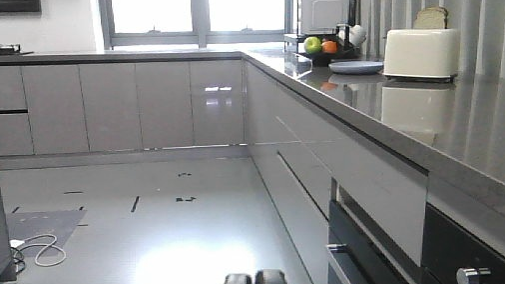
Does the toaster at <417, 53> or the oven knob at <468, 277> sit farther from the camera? the toaster
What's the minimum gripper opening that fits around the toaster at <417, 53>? 14.8 cm
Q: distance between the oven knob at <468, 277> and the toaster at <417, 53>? 103.0 cm
